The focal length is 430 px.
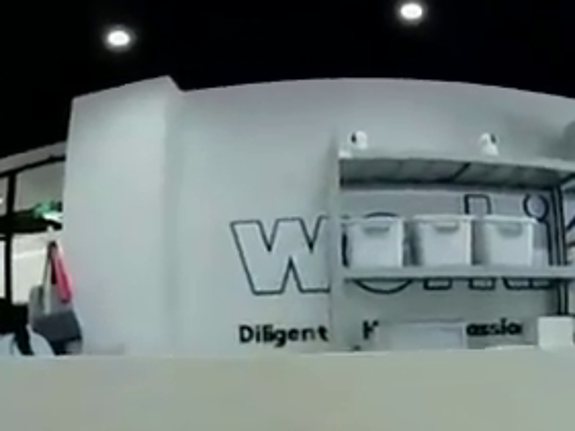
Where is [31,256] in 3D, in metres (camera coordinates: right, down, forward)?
(-2.134, 0.219, 3.175)

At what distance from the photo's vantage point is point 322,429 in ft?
0.385

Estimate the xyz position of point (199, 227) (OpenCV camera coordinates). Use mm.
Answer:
(-532, 64, 2602)

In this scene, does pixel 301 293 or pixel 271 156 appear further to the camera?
pixel 271 156

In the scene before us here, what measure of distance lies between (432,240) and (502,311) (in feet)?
2.673

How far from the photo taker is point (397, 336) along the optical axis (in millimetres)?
1997

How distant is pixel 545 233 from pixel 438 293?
2.873 feet

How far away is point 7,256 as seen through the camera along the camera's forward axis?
322.1 centimetres

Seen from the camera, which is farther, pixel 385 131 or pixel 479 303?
pixel 385 131

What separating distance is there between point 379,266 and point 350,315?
518 mm

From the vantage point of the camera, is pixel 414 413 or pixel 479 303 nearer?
pixel 414 413

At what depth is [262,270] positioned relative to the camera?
8.264 feet

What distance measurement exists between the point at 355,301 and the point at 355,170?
2.448 ft

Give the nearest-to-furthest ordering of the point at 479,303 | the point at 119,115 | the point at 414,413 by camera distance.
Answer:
1. the point at 414,413
2. the point at 479,303
3. the point at 119,115

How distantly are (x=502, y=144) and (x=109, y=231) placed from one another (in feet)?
8.230

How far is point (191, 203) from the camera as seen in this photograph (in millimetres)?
2641

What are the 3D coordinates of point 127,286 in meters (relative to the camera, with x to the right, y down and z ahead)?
(-0.911, 0.375, 2.329)

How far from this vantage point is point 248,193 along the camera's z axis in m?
2.623

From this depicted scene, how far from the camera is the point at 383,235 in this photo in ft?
6.590

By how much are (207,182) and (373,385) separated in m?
2.607

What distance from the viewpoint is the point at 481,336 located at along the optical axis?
2291 mm

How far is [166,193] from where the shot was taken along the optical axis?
2.490 metres

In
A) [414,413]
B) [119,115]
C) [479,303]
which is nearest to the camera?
[414,413]
